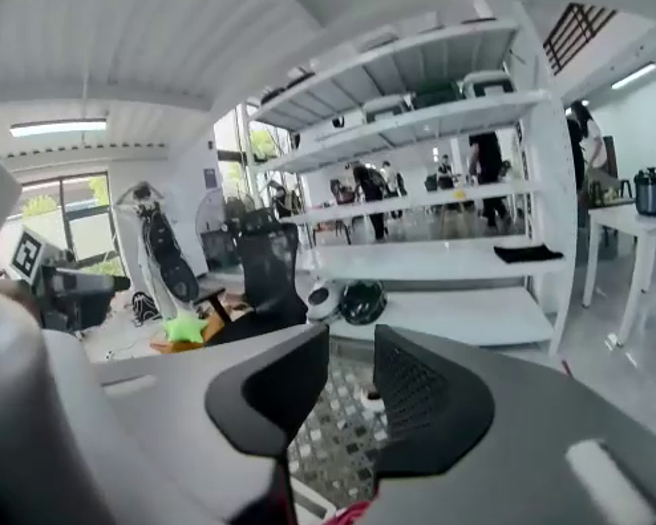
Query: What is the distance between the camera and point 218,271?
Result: It's roughly 3.55 metres from the lens.
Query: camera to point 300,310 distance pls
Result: Estimated at 1.23 metres.
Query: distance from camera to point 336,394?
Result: Close to 0.46 metres.
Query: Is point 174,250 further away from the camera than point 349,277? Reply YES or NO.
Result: YES
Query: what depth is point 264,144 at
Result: Depth: 5.61 metres.
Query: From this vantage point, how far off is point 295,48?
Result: That's 1.26 metres.
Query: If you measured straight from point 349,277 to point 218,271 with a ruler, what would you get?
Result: I get 3.14 metres.
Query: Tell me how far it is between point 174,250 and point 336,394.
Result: 2.02 metres or so.
